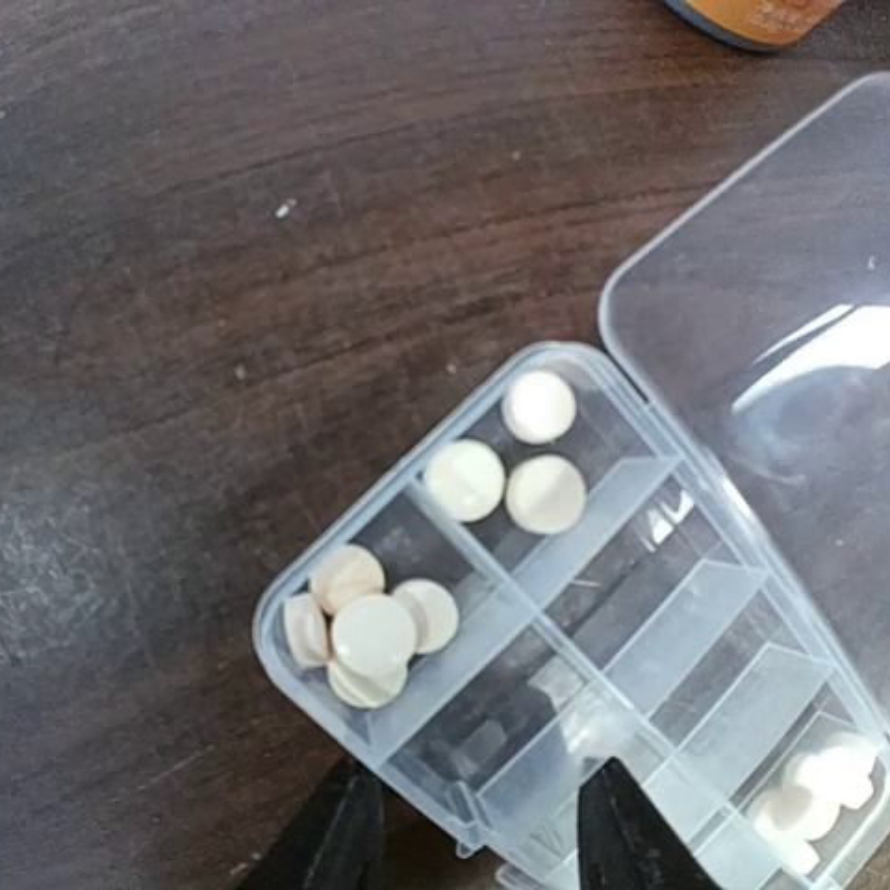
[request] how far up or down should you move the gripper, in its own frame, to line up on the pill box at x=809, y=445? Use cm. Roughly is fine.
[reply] up 4cm
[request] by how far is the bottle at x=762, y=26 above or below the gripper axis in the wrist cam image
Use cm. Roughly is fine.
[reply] up 13cm
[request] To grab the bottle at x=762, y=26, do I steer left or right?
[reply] right
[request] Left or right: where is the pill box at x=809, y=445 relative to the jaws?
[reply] right
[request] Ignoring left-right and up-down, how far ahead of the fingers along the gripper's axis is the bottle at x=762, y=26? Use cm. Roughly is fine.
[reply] 8cm
